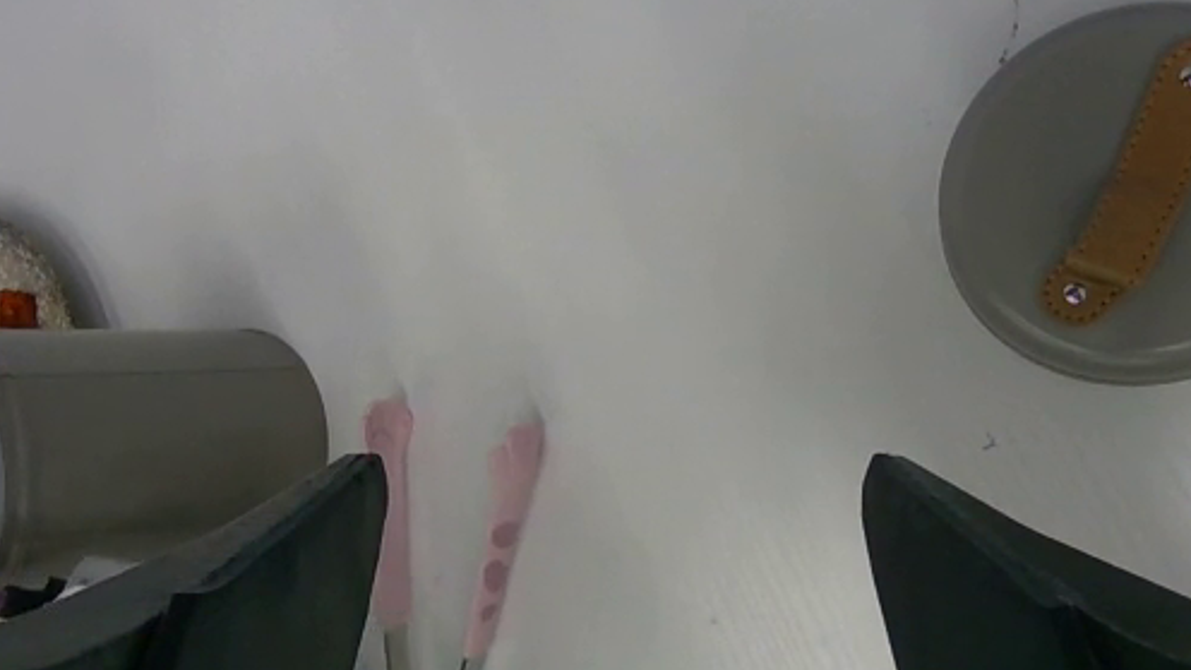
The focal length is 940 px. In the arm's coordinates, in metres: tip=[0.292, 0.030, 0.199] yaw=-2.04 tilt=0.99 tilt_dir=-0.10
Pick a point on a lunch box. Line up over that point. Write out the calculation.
Lunch box: pixel (145, 419)
Where the gripper would land: (902, 424)
Gap right in the image ≈ -0.263 m
Gap up in the image ≈ 0.003 m
Image right, in the arm's axes = (cos(yaw), sin(yaw)) = (cos(-2.04), sin(-2.04)) = (-0.452, -0.892)
Image up, in the arm's axes = (-sin(yaw), cos(yaw)) = (0.892, -0.452)
Move = gap right × image right + gap up × image up = -0.263 × (-0.452, -0.892) + 0.003 × (0.892, -0.452) = (0.122, 0.233) m
Goal = tip + move = (0.292, 0.030) + (0.122, 0.233) = (0.414, 0.263) m
Length of the move = √(0.122² + 0.233²) = 0.263 m
Already lined up (within 0.02 m)? 0.263 ≥ 0.02, so no
